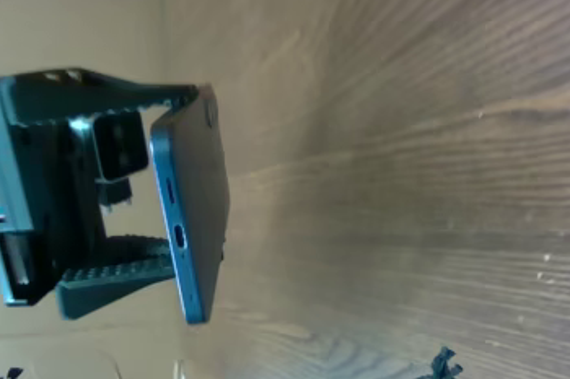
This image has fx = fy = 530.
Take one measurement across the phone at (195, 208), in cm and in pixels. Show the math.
Real size ≈ 7.8 cm
Edges: (181, 108), (210, 312)
Size in pixels = √((210 - 181)² + (312 - 108)²) = 206 px
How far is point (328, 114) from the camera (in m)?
0.459
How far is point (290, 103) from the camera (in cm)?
52.3
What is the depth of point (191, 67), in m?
0.831
